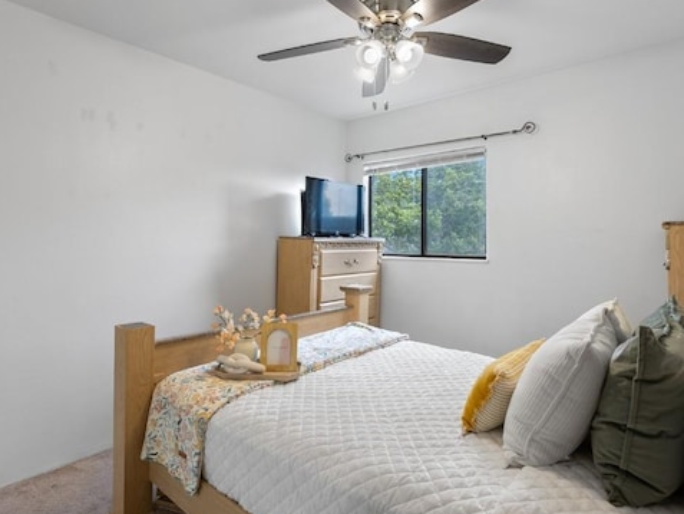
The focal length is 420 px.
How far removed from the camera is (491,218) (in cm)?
337

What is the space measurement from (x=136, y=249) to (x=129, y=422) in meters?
1.28

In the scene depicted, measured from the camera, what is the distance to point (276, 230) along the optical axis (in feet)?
11.8

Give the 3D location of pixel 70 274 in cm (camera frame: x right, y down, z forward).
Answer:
(-156, 10, 234)

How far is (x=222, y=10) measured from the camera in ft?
7.09

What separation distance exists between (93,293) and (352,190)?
7.36 ft

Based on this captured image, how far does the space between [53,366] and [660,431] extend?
105 inches

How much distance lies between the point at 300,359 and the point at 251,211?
171 cm

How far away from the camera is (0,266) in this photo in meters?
2.07

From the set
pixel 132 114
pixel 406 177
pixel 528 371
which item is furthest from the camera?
pixel 406 177

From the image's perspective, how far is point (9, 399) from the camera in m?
2.13

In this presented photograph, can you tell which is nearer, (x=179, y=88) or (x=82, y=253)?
(x=82, y=253)

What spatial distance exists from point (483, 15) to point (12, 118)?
253 centimetres

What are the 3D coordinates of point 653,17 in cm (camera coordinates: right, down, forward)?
(165, -128, 232)

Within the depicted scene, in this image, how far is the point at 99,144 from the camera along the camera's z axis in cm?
242

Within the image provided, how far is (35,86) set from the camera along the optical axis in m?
2.15

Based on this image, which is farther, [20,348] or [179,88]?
[179,88]

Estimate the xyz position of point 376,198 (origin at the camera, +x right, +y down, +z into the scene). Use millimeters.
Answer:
(331, -578, 4189)

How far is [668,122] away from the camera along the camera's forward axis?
2652mm

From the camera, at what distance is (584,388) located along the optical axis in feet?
3.68

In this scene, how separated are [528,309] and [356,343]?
5.12 ft

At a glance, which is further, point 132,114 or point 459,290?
point 459,290

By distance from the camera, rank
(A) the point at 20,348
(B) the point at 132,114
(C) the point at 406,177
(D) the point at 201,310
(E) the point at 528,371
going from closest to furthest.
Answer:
(E) the point at 528,371
(A) the point at 20,348
(B) the point at 132,114
(D) the point at 201,310
(C) the point at 406,177
